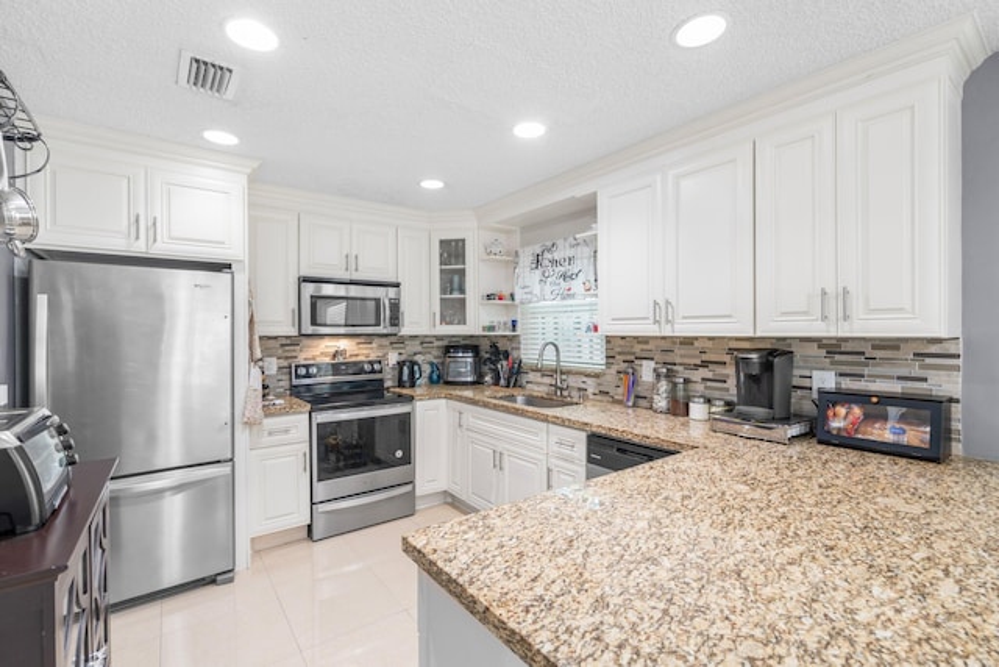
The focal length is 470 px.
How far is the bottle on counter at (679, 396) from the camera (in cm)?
262.1
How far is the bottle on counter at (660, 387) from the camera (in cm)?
265.4
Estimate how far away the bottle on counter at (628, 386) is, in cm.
287.9
